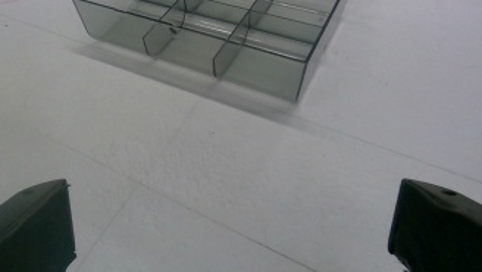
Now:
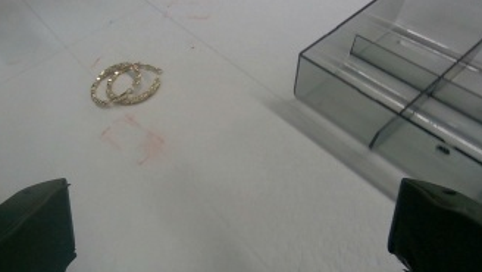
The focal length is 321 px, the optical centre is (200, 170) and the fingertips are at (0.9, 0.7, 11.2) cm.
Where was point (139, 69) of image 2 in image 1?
out of view
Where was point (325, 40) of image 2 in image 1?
out of view
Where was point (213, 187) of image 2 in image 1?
[38, 119]
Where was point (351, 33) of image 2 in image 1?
out of view
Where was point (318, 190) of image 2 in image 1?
[119, 96]
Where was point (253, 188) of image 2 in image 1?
[70, 110]
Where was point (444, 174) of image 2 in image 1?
[202, 59]
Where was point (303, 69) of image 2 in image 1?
[84, 11]
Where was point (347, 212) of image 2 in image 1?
[143, 103]
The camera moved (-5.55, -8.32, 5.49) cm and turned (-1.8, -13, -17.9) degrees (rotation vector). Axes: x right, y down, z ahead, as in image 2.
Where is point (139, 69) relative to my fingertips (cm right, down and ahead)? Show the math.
In image 1: out of view, so can't triangulate
Estimated depth ≈ 26.4 cm
Right of the camera = (x - centre x) * depth / focal length = (139 - 200) * 26.4 / 321 = -5.0 cm
Down from the camera = (y - centre y) * depth / focal length = (69 - 170) * 26.4 / 321 = -8.3 cm
Offset = (right, down, depth) - fingertips = (-5.0, -8.3, 26.4) - (0.9, 0.7, 11.2) = (-5.9, -9.0, 15.2) cm
Would closing now pinch that exact spot? no
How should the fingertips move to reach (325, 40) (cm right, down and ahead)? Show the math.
In image 1: out of view, so can't triangulate
Estimated depth ≈ 19.5 cm
Right of the camera = (x - centre x) * depth / focal length = (325 - 200) * 19.5 / 321 = 7.6 cm
Down from the camera = (y - centre y) * depth / focal length = (40 - 170) * 19.5 / 321 = -7.9 cm
Offset = (right, down, depth) - fingertips = (7.6, -7.9, 19.5) - (0.9, 0.7, 11.2) = (6.7, -8.6, 8.3) cm
Would closing now pinch that exact spot? no
